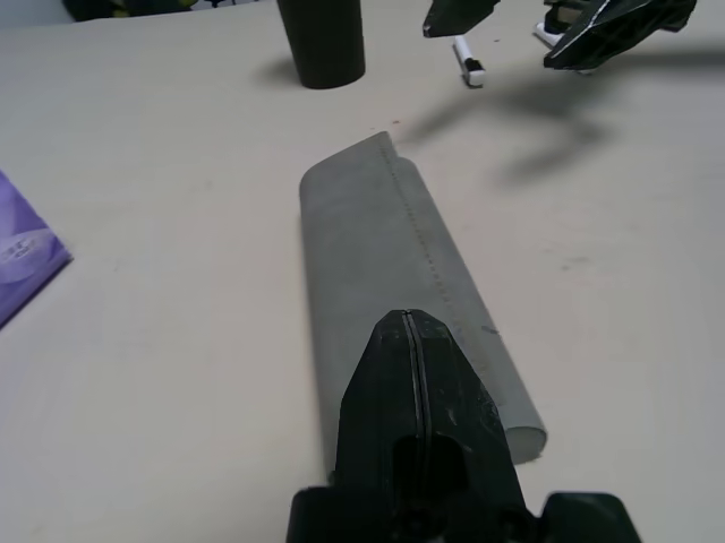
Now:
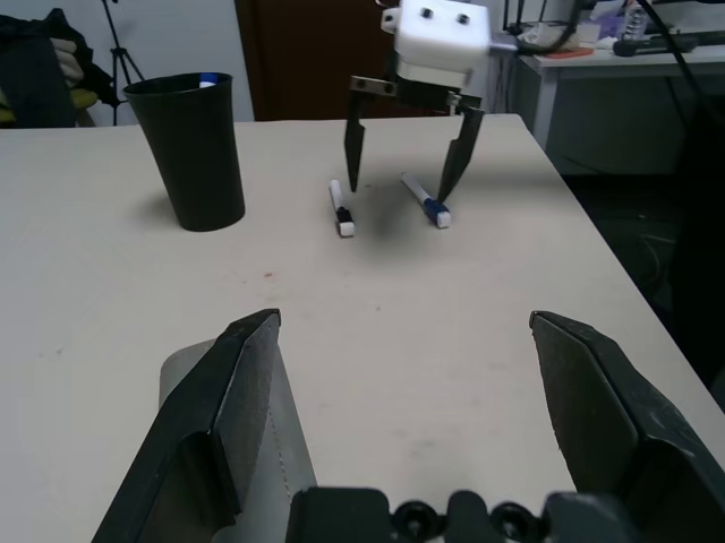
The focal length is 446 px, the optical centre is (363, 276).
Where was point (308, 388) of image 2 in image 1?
[446, 214]
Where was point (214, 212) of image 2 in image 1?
[337, 66]
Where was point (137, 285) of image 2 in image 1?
[268, 134]
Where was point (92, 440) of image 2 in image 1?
[246, 250]
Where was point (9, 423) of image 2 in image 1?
[176, 236]
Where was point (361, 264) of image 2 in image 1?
[494, 110]
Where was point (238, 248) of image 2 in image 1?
[362, 101]
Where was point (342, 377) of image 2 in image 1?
[481, 205]
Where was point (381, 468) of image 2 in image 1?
[527, 279]
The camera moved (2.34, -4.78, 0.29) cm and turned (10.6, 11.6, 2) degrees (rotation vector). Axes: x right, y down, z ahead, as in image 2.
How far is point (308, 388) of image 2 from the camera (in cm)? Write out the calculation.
Match in image 1: (446, 214)
Lens distortion: small
With the camera's turn undone = (446, 214) rotated by (-10.6, -11.6, -2) degrees = (353, 296)
Disparity in y = 296 - 388 = -92 px
Pixels from centre = 296 - 276 = 20 px
Depth = (focal length * move down - pixels from centre * move ahead) / disparity = (446 * (-4.78) - 20 * 0.29) / (-92) = (-2131.88 - 5.8) / (-92) = -2137.68 / (-92) = 23.2 cm
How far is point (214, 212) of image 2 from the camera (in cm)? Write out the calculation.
Match in image 1: (337, 66)
Lens distortion: small
With the camera's turn undone = (337, 66) rotated by (-10.6, -11.6, -2) degrees = (243, 157)
Disparity in y = 157 - 212 = -55 px
Pixels from centre = 157 - 276 = -119 px
Depth = (focal length * move down - pixels from centre * move ahead) / disparity = (446 * (-4.78) - (-119) * 0.29) / (-55) = (-2131.88 - (-34.51)) / (-55) = -2097.37 / (-55) = 38.1 cm
